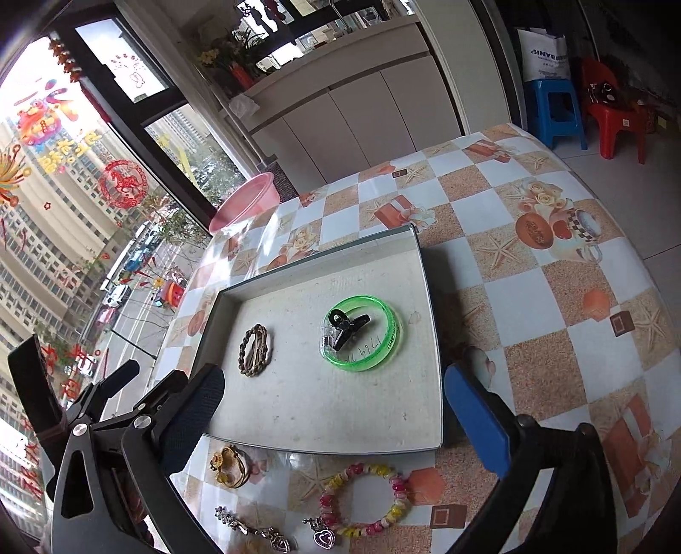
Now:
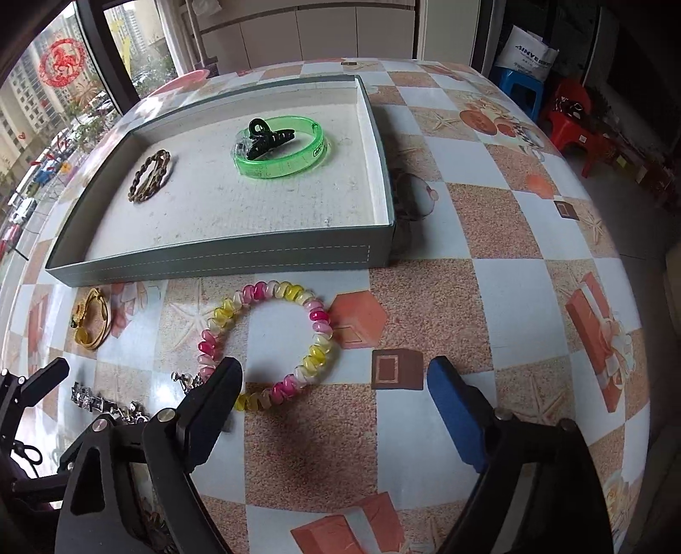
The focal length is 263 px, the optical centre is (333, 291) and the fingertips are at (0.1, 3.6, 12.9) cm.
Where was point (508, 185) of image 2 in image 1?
[564, 321]
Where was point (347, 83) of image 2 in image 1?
[404, 234]
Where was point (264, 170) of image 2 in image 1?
[351, 367]
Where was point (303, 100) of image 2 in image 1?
[370, 256]
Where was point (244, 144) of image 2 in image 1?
[329, 337]
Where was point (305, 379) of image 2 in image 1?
[388, 522]
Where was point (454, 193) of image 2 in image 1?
[510, 359]
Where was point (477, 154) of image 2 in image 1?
[535, 287]
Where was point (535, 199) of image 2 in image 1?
[590, 326]
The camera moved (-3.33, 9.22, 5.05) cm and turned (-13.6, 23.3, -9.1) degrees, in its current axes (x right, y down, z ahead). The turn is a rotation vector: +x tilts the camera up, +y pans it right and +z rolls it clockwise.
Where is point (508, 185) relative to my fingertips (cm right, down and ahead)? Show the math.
Match in image 1: (564, 321)
Lens distortion: too large to triangulate
Depth ≈ 16.7 cm
Right of the camera ≈ 14.4 cm
Down from the camera ≈ -8.7 cm
Offset = (right, down, depth) − fingertips = (14.4, -8.7, 16.7) − (0.1, 3.6, 12.9) = (14.3, -12.3, 3.8) cm
Would closing now pinch that exact spot? no
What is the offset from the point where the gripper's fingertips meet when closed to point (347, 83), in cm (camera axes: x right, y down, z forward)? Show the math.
Match in image 1: (404, 234)
Lens distortion: too large to triangulate
Depth ≈ 20.4 cm
Right of the camera ≈ 1.4 cm
Down from the camera ≈ -21.0 cm
Offset = (right, down, depth) − fingertips = (1.4, -21.0, 20.4) − (0.1, 3.6, 12.9) = (1.3, -24.6, 7.5) cm
Would closing now pinch that exact spot? no
